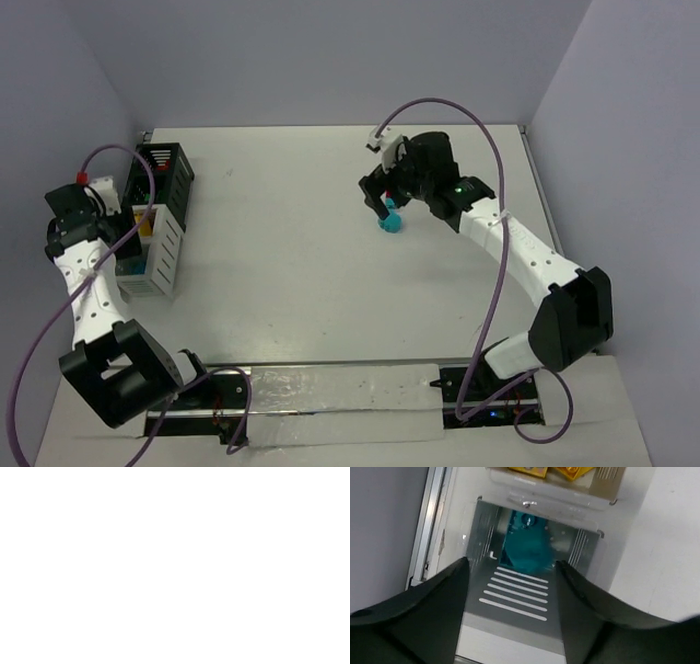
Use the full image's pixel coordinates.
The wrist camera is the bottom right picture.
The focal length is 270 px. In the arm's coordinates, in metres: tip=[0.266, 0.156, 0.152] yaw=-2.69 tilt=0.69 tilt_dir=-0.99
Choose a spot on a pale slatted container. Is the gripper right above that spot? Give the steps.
Pale slatted container: at (510, 602)
Spot straight below the gripper: (528, 531)
Error right in the picture ≈ -0.008 m
Error up in the picture ≈ -0.043 m
Picture right, in the arm's axes = (cos(yaw), sin(yaw)) = (cos(-2.69), sin(-2.69)) = (-0.900, -0.436)
Picture up, in the arm's axes = (-sin(yaw), cos(yaw)) = (0.436, -0.900)
Move = error right × picture right + error up × picture up = -0.008 × (-0.900, -0.436) + (-0.043) × (0.436, -0.900) = (-0.012, 0.042) m
New position = tip + move = (0.266, 0.156) + (-0.012, 0.042) = (0.254, 0.198) m
Distance to move = √((-0.012)² + 0.042²) = 0.044 m
Lined up (within 0.02 m)? 0.044 ≥ 0.02, so no
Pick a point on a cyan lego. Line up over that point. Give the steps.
Cyan lego: at (527, 550)
Spot straight below the gripper: (528, 531)
Error right in the picture ≈ -0.002 m
Error up in the picture ≈ -0.017 m
Picture right, in the arm's axes = (cos(yaw), sin(yaw)) = (cos(-2.69), sin(-2.69)) = (-0.900, -0.436)
Picture up, in the arm's axes = (-sin(yaw), cos(yaw)) = (0.436, -0.900)
Move = error right × picture right + error up × picture up = -0.002 × (-0.900, -0.436) + (-0.017) × (0.436, -0.900) = (-0.006, 0.016) m
New position = tip + move = (0.266, 0.156) + (-0.006, 0.016) = (0.260, 0.172) m
Distance to move = √((-0.006)² + 0.016²) = 0.017 m
Already lined up (within 0.02 m)? 0.017 < 0.02, so yes
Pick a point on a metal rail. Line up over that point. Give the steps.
Metal rail: at (438, 483)
Spot straight below the gripper: (528, 531)
Error right in the picture ≈ -0.115 m
Error up in the picture ≈ 0.042 m
Picture right, in the arm's axes = (cos(yaw), sin(yaw)) = (cos(-2.69), sin(-2.69)) = (-0.900, -0.436)
Picture up, in the arm's axes = (-sin(yaw), cos(yaw)) = (0.436, -0.900)
Move = error right × picture right + error up × picture up = -0.115 × (-0.900, -0.436) + 0.042 × (0.436, -0.900) = (0.122, 0.012) m
New position = tip + move = (0.266, 0.156) + (0.122, 0.012) = (0.388, 0.168) m
Distance to move = √(0.122² + 0.012²) = 0.123 m
Already lined up (within 0.02 m)? 0.123 ≥ 0.02, so no
